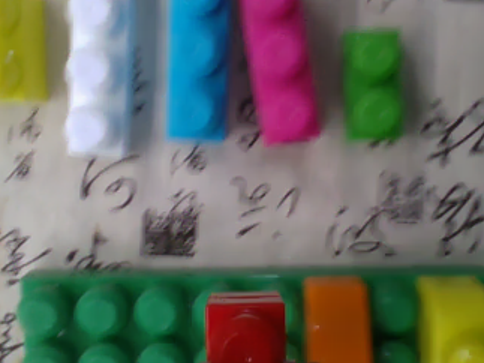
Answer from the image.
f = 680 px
> If you rotated this photo by 180 degrees, would the pink brick at (271, 11) be the higher of the two, compared with the orange brick at (334, 293)?
no
> In a horizontally flipped copy of this photo, is the pink brick at (271, 11) to the left or right of the green block at (375, 105)?
right
> Suppose the image were accidentally flipped horizontally. Would the green block at (375, 105) then show up to the right or left of the pink brick at (271, 11)?
left
> Were the orange brick at (334, 293) exchanged with an item placed at the very middle of the picture, in which direction, right or left, would the item be carried?
right
> Suppose someone at the camera is told the orange brick at (334, 293) is rightward of the blue brick at (198, 71). Were they told the truth?
yes
